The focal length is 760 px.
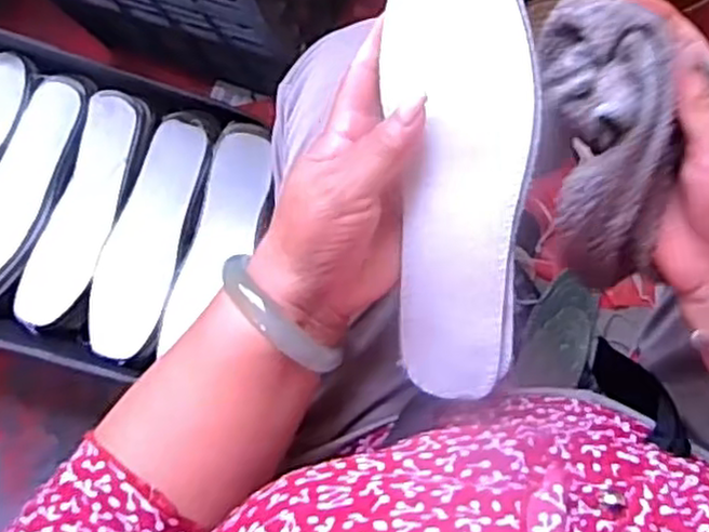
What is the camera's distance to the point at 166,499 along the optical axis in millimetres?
362

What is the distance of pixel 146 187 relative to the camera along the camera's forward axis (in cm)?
74.5

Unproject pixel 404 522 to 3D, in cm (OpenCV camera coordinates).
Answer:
(2.0, 9.2, 29.3)

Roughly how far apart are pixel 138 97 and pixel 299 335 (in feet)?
1.595

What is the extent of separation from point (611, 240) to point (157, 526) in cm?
24.0

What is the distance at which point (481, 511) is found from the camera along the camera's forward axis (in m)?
0.297

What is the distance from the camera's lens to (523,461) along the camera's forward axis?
1.076 ft

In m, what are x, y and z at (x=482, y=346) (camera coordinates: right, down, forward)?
(0.066, 0.040, 0.388)

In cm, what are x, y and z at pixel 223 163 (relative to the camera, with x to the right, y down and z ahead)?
(-12.0, -9.8, 72.5)

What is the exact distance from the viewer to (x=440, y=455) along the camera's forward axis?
1.111ft

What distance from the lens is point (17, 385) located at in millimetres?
951

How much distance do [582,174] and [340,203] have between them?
114mm

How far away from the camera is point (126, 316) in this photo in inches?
28.87

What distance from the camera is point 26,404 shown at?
961 mm

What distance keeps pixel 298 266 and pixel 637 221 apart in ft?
0.526

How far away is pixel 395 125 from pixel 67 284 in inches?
19.85

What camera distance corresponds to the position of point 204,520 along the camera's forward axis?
1.214ft

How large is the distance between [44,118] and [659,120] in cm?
64.7
